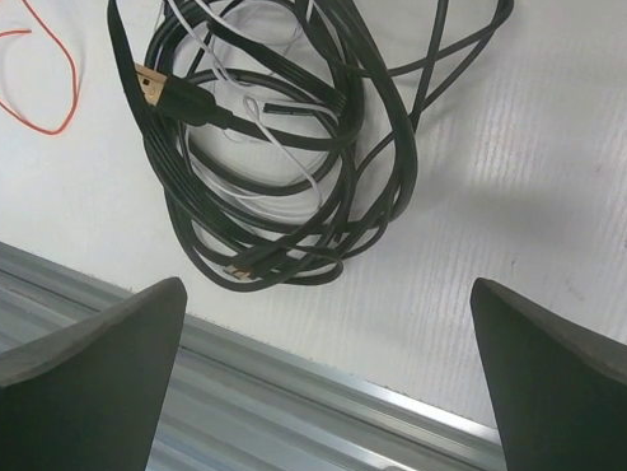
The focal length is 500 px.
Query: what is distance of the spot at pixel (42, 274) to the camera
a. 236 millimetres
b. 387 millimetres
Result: b
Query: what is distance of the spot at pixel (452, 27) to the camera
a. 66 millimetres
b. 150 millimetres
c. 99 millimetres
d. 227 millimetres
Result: d
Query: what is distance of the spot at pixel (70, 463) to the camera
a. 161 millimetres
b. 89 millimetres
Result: b
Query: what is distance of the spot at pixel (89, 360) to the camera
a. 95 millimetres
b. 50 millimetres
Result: a
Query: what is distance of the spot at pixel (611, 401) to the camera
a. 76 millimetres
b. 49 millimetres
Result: a
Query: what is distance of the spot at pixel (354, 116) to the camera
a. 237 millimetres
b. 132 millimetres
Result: a
